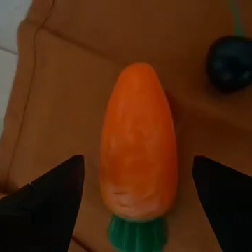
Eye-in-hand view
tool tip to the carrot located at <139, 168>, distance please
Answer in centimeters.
1.2 centimeters in a straight line.
